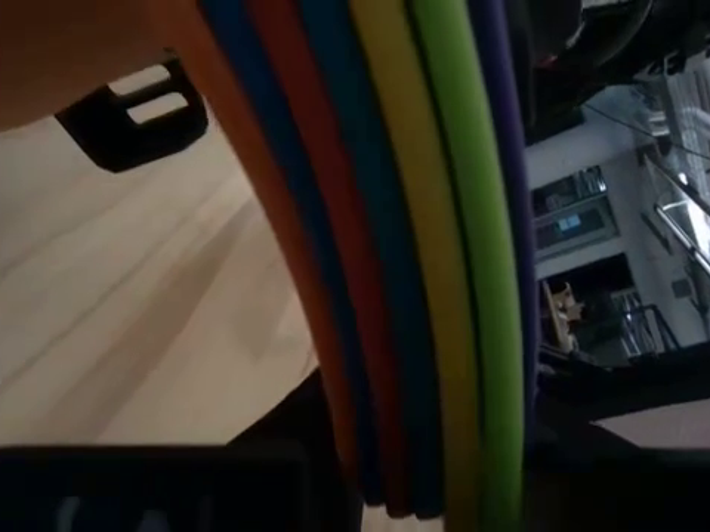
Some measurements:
<question>I want to know how far the surface at x=85, y=361 is from the camera. Answer in feet.</question>
<answer>0.8 feet</answer>
<question>Find the difference in distance from the camera, the surface at x=613, y=309 versus the surface at x=503, y=189. Answer in feet.</question>
<answer>15.4 feet</answer>
<question>How far is the surface at x=701, y=424 from where the picture was taken? Answer in feet.</question>
<answer>8.1 feet</answer>
<question>is the surface at x=685, y=251 closer than 7 feet to the camera</question>
<answer>No</answer>
<question>distance camera the surface at x=59, y=330
Answer in feet.</question>
<answer>0.8 feet</answer>
<question>How much distance separates the camera from the surface at x=679, y=101? Answer in feet.</question>
<answer>14.1 feet</answer>
<question>What's the distance between the surface at x=85, y=361 and the surface at x=701, y=424? Answer in feet.</question>
<answer>10.1 feet</answer>
